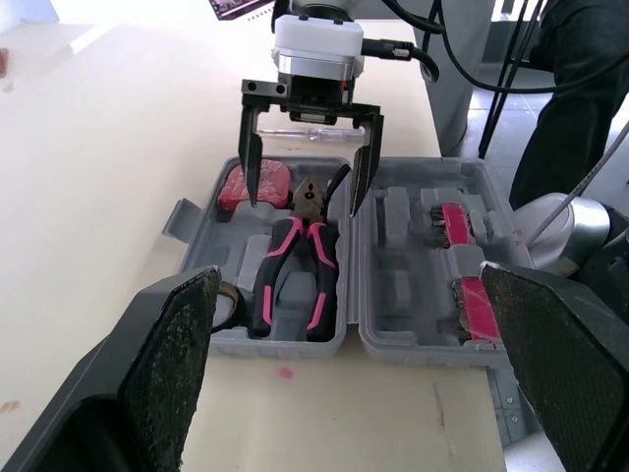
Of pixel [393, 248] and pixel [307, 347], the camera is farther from pixel [393, 248].
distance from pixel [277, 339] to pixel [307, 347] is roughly 22 mm
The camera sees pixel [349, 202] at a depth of 300 mm.
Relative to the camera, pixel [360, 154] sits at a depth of 279 mm.
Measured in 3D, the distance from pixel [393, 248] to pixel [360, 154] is 72 mm.
